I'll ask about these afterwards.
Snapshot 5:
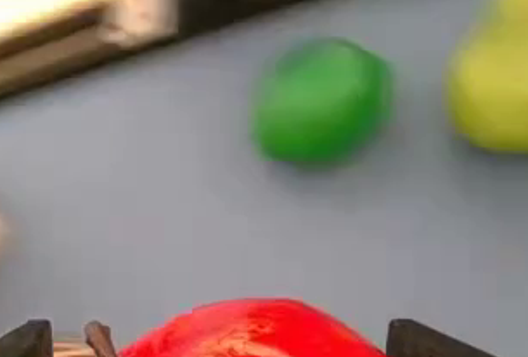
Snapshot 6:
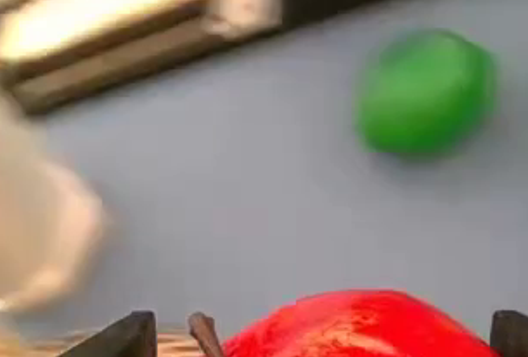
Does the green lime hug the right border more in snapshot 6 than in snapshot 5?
yes
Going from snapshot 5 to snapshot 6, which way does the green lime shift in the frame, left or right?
right
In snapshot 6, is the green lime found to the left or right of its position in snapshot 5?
right
